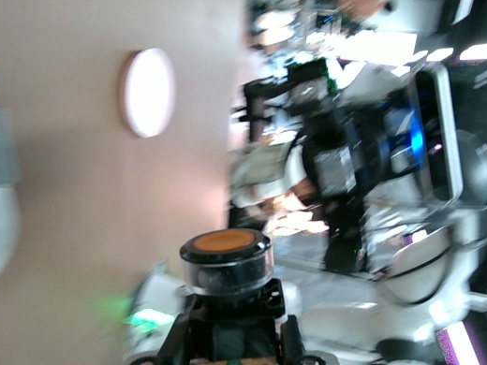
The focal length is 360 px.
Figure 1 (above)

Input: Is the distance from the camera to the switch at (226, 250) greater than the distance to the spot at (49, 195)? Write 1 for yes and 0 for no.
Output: 0
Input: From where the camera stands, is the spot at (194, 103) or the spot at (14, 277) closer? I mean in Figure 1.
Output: For the spot at (194, 103) versus the spot at (14, 277), closer to the camera is the spot at (14, 277).
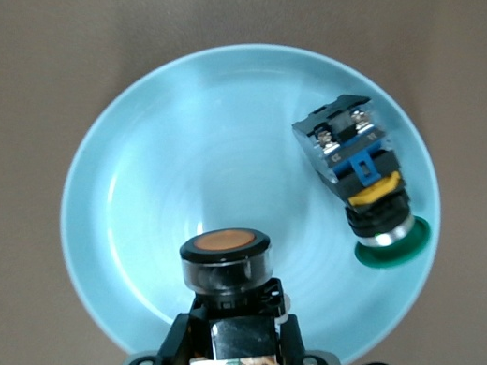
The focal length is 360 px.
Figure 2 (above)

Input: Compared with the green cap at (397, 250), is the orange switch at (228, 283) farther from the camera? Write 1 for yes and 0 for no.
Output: 0
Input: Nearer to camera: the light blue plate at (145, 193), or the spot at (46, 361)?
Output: Comparing the light blue plate at (145, 193) with the spot at (46, 361), the nearer to the camera is the light blue plate at (145, 193).
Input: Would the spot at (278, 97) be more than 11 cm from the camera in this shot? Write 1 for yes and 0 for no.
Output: 1
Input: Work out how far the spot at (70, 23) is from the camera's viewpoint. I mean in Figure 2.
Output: The depth of the spot at (70, 23) is 16.4 cm.
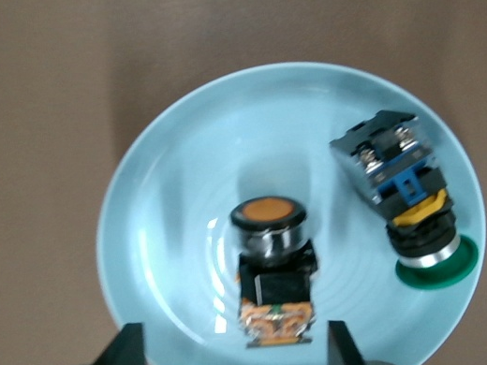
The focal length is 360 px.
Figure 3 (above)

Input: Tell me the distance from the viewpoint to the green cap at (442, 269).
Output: Seen from the camera, the green cap at (442, 269) lies at a depth of 15.6 cm.
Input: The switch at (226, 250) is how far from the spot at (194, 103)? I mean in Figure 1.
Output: The segment joining the spot at (194, 103) and the switch at (226, 250) has a length of 100.7 cm.
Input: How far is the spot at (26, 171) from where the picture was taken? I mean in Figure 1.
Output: The scene depth at the spot at (26, 171) is 53.5 cm.
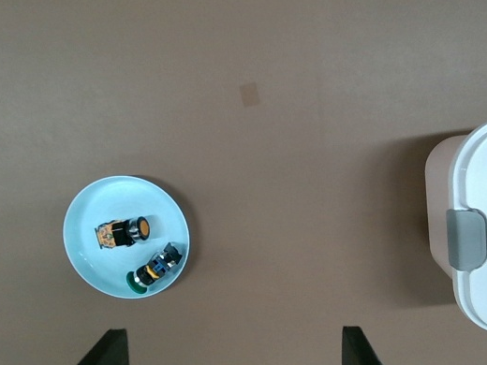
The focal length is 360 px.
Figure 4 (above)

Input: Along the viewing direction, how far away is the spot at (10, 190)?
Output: The distance from the camera to the spot at (10, 190) is 55.2 cm.
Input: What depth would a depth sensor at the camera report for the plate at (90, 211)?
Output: The plate at (90, 211) sits 54.5 cm from the camera.
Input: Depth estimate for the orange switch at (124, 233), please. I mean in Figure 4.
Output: The scene depth at the orange switch at (124, 233) is 51.5 cm.
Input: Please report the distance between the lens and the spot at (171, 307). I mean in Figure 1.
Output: In camera coordinates, the spot at (171, 307) has a depth of 91.5 cm.
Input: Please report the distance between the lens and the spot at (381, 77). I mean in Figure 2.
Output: The distance between the camera and the spot at (381, 77) comes out to 17.3 cm.
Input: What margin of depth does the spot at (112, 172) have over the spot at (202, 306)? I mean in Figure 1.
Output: From the viewpoint, the spot at (112, 172) is farther than the spot at (202, 306) by approximately 59.8 cm.
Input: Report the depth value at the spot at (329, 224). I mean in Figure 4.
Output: Seen from the camera, the spot at (329, 224) lies at a depth of 51.8 cm.
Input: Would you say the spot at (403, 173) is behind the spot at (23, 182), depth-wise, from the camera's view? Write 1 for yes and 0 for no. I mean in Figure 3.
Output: 0
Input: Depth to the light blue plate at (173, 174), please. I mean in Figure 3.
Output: The camera sees the light blue plate at (173, 174) at a depth of 17.5 cm.
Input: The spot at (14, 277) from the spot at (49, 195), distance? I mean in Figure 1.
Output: Measured point to point, the spot at (14, 277) and the spot at (49, 195) are 13.1 cm apart.
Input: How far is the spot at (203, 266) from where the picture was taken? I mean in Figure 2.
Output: Judging by eye, the spot at (203, 266) is 13.5 cm from the camera.
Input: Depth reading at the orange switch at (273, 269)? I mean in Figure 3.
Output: The orange switch at (273, 269) is at a depth of 16.1 cm.
